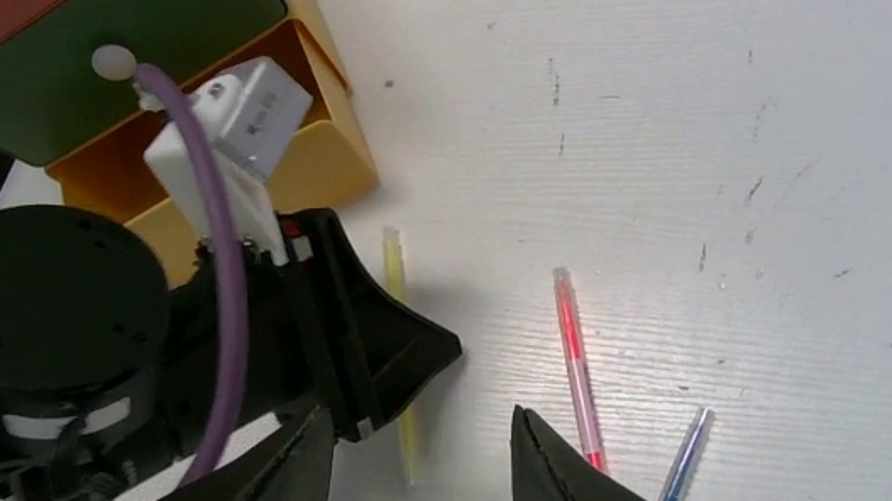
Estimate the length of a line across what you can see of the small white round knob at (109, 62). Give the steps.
Actual size ≈ 2.2 cm
Endpoints: (92, 62), (136, 62)
Apparent size = 136 - 92 = 44 px
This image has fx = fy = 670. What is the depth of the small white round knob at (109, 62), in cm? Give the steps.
Distance from the camera = focal length · actual size / apparent size = 670 · 2.2 / 44 = 33.5 cm
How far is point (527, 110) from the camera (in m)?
0.392
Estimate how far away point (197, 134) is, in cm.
21.7
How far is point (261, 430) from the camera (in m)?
0.396
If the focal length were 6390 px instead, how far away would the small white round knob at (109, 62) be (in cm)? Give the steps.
Distance from the camera = focal length · actual size / apparent size = 6390 · 2.2 / 44 = 319.5 cm
